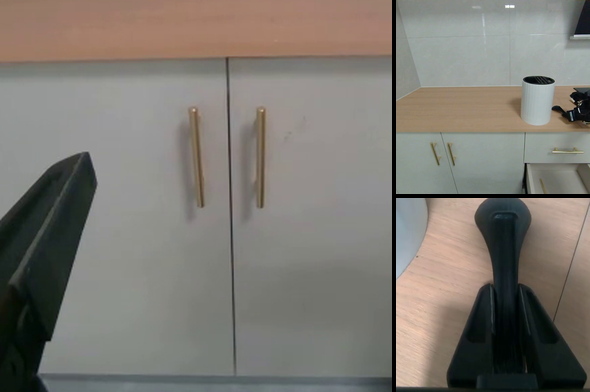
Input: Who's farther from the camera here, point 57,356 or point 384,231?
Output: Point 57,356.
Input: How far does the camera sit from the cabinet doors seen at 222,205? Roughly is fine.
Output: 600 millimeters.
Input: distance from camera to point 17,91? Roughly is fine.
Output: 522 millimeters.
